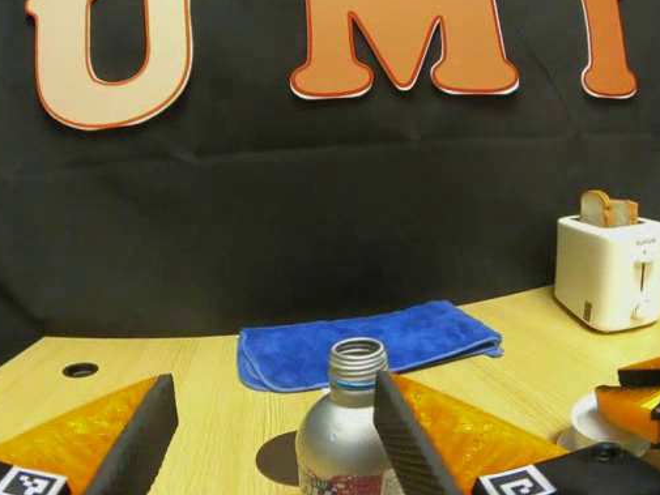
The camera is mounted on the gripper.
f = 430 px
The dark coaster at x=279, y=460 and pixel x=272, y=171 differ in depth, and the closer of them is the dark coaster at x=279, y=460.
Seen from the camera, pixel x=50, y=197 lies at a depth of 20.0in.
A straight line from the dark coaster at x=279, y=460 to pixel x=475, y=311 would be 16.0in long.
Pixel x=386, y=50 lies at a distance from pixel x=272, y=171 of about 9.9in.
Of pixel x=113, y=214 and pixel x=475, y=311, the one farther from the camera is pixel x=475, y=311.
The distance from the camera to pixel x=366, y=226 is 23.2in.
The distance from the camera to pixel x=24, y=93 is 18.2in.
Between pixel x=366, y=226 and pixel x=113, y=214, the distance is 14.2in.
